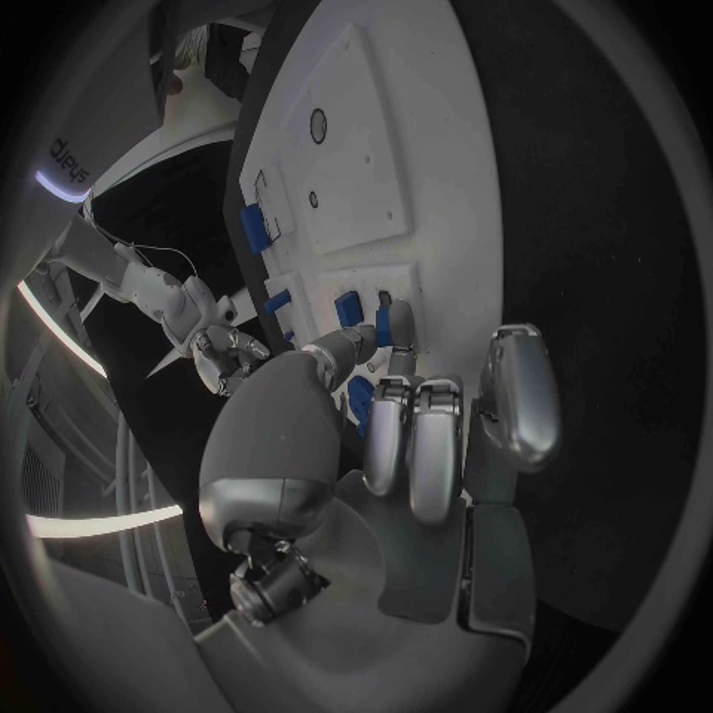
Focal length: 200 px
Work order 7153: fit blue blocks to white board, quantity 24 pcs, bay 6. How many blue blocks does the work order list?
24 pcs
What's the 3D distance the spot at pixel (382, 186) to the blue pegs at pixel (345, 308), in centimeters?
7.6
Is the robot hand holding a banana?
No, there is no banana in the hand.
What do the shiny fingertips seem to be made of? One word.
Metal
Depth of the spot at pixel (382, 186) from the viewer, in centimeters?
9.6
I'm trying to figure out if the blue pegs at pixel (345, 308) or the spot at pixel (247, 156) is closer to the camera. Which?
blue pegs at pixel (345, 308)
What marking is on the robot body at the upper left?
The word "sharpa", partly visible
